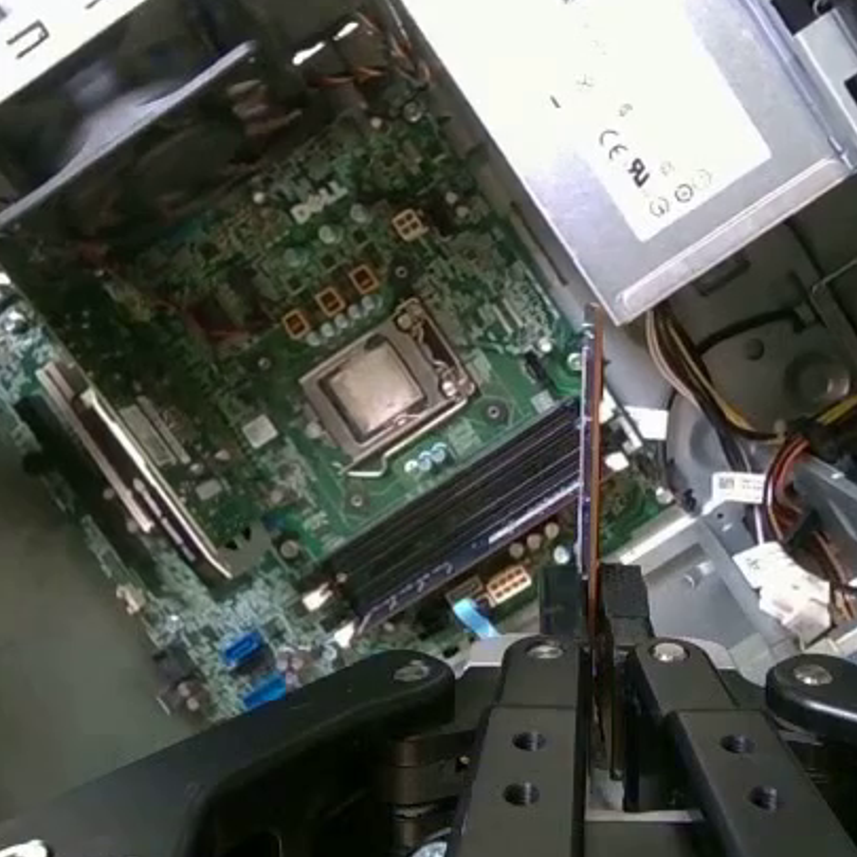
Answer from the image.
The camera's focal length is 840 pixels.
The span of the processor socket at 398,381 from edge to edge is 6.7 cm.
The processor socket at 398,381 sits 37.4 cm from the camera.
